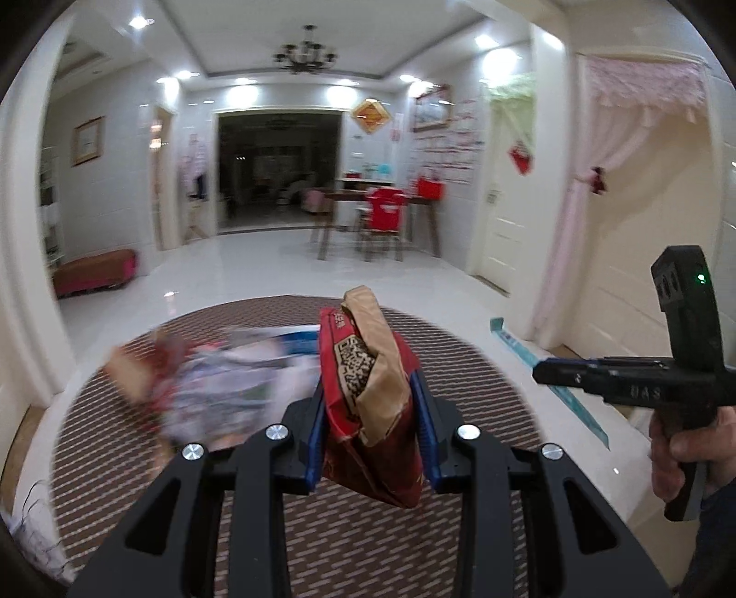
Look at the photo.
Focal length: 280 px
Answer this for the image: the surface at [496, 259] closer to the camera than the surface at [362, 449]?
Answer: nope
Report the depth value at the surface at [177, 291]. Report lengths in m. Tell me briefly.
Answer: Estimated at 2.22 m.
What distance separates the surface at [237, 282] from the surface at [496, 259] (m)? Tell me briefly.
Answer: Around 2.60 m, point to point.
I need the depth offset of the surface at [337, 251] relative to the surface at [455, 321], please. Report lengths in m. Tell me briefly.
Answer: It's 1.49 m deeper.
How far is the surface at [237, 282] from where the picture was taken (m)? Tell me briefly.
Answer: Its depth is about 2.48 m.
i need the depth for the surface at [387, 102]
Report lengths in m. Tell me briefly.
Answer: I'd say 4.06 m.
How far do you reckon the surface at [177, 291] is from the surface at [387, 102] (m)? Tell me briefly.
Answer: The distance is about 4.48 m.
